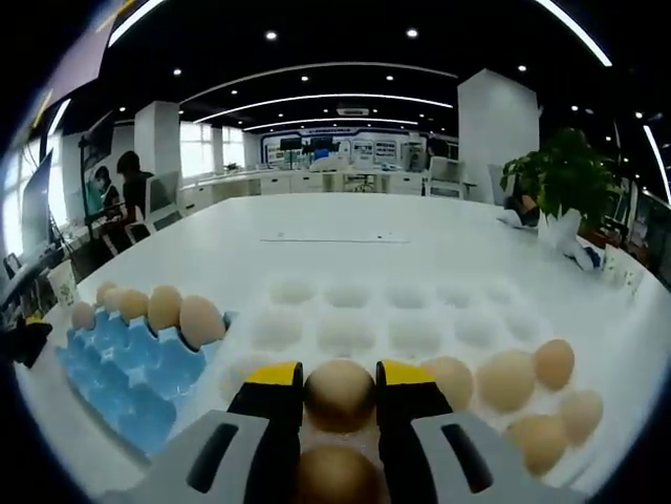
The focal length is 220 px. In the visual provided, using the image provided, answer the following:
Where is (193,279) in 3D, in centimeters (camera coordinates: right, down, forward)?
(-22.3, 3.0, 28.6)

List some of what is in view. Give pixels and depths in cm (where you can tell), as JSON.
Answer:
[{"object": "blue egg tray", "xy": [131, 390]}, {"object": "white tray", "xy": [346, 296], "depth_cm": 20.2}, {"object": "worktop", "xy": [346, 226], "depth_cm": 49.8}]

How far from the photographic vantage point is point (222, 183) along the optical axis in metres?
2.849

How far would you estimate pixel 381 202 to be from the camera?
29.80 inches

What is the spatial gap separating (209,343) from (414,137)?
6618 millimetres

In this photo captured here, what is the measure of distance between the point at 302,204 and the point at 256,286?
1.668 ft

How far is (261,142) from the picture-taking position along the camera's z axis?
5717 millimetres

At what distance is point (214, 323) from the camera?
0.150 meters

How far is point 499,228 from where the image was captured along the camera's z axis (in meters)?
0.520

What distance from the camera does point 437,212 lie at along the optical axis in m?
0.639

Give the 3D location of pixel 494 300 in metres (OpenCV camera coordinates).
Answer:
(0.158, 0.041, 0.182)

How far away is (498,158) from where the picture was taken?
2228 millimetres

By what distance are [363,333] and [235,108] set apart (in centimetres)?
611.8

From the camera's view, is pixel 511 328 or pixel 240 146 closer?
pixel 511 328

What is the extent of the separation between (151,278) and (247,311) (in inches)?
10.71

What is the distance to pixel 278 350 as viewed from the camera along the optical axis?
0.462 ft

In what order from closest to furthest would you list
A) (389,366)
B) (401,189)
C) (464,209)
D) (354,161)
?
(389,366)
(464,209)
(401,189)
(354,161)

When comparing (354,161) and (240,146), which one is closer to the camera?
(354,161)
